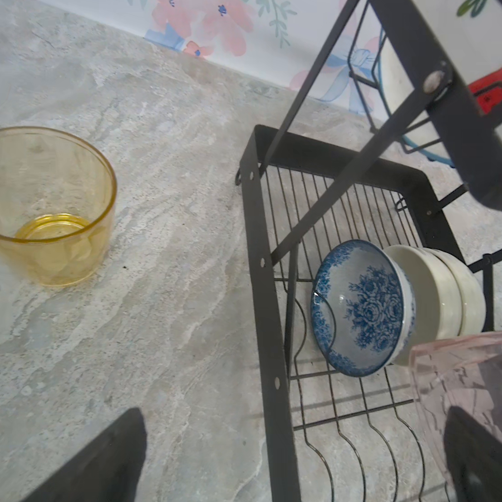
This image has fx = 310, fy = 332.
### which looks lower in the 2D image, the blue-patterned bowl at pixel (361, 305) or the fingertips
the fingertips

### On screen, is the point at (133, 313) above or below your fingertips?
above

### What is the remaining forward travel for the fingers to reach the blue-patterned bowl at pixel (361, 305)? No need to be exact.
21 cm

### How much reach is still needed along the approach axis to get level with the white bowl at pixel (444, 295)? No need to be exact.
16 cm

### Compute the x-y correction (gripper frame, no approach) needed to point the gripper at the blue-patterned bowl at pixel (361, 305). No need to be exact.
7 cm to the right, then 11 cm down

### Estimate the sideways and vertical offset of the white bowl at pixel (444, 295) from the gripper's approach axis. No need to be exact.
13 cm to the right, then 7 cm down

